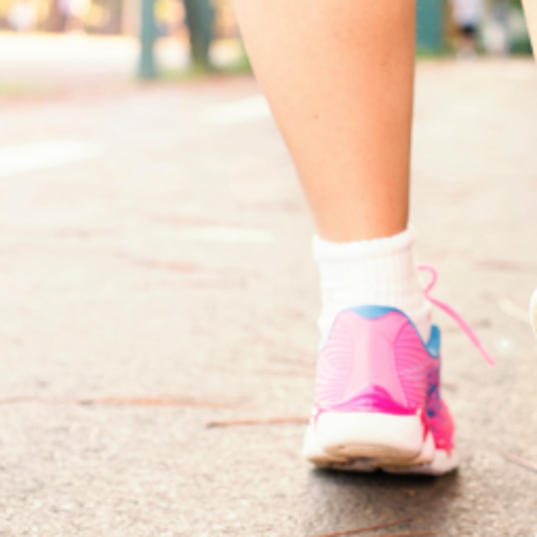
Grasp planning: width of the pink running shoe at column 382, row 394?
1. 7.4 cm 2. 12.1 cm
1
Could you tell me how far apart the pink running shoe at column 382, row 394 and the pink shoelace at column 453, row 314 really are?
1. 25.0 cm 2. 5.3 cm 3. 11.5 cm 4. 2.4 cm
3
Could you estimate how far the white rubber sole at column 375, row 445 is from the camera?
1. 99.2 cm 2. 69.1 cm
1
